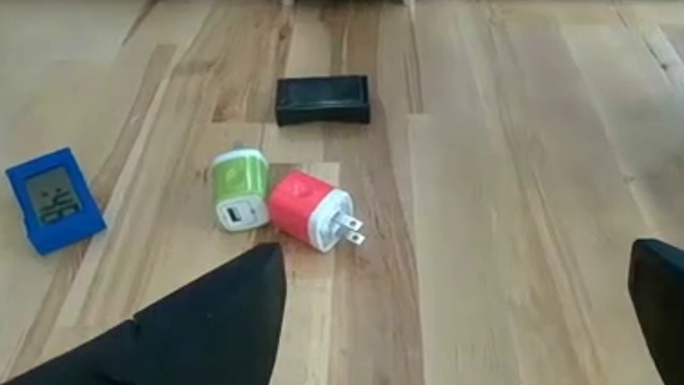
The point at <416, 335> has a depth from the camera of 11 in.
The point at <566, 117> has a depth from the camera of 15 in.
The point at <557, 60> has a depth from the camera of 17 in.
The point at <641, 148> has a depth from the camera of 14 in.
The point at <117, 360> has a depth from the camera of 3 in.
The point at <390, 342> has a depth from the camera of 11 in.
